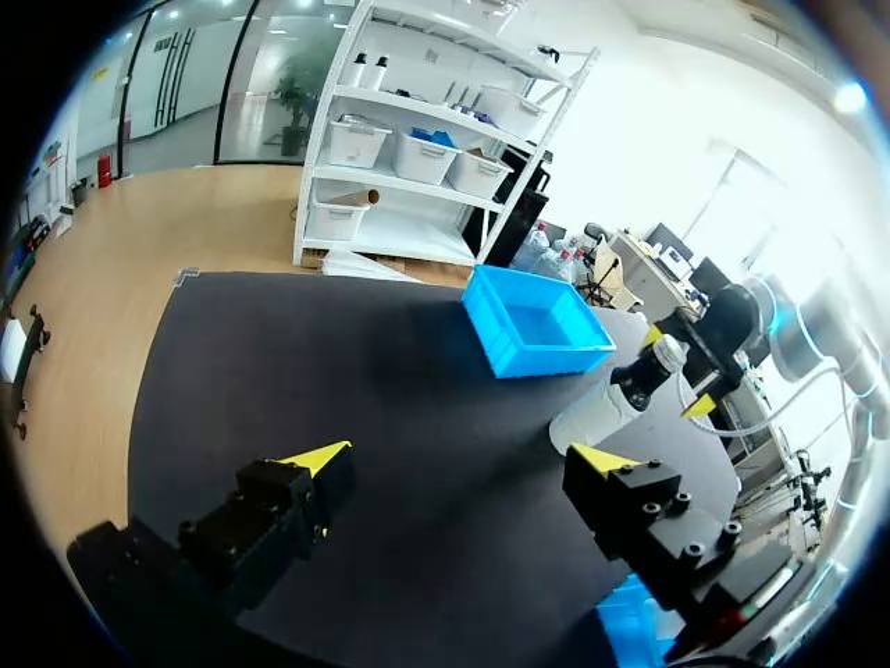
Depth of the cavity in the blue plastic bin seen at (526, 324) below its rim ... 69 mm
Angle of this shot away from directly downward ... 49 deg
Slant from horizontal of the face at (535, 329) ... 2 deg
